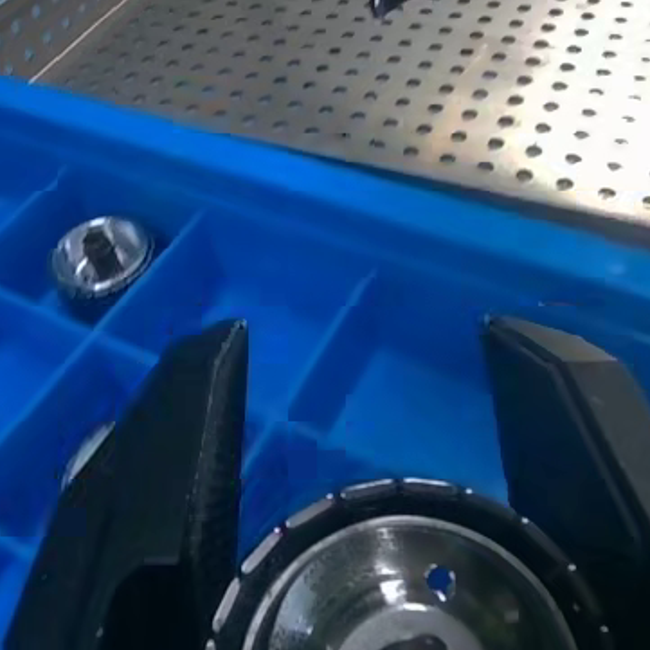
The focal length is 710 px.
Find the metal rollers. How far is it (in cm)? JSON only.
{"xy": [406, 602], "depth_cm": 7.2}
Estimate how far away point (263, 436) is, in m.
0.153
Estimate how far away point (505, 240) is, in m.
0.154
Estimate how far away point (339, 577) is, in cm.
7.3
